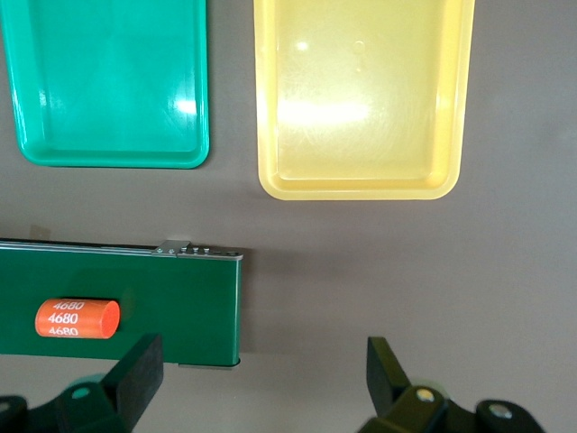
Work out how far the yellow tray at (361, 100) is from the camera's viewpoint.
(A) 46.3 centimetres (B) 72.9 centimetres
Answer:
A
What's the distance from my viewpoint to the surface at (402, 321)?
(A) 82.3 centimetres (B) 52.6 centimetres (C) 128.6 centimetres
Answer:
B
Distance from the surface at (364, 262) to the yellow tray at (361, 100)?
(A) 22.5 centimetres (B) 37.2 centimetres
Answer:
A
the depth at the surface at (364, 262)?
(A) 50.8 centimetres (B) 25.0 centimetres
Answer:
A
Looking at this photo, what's the depth of the surface at (25, 106)?
(A) 10.8 centimetres (B) 45.4 centimetres (C) 22.2 centimetres
Answer:
B
In this photo, does the surface at (243, 404) lie less than 120 centimetres from the point the shot was taken from?
(A) Yes (B) No
Answer:
A
Which has the lower depth value, the surface at (50, 257) or the surface at (330, 308)?
(A) the surface at (330, 308) (B) the surface at (50, 257)
Answer:
B
How far away does the surface at (464, 174) sit from the point where this was shot?
(A) 48.1 centimetres (B) 352.5 centimetres (C) 181.5 centimetres (D) 93.5 centimetres
Answer:
A
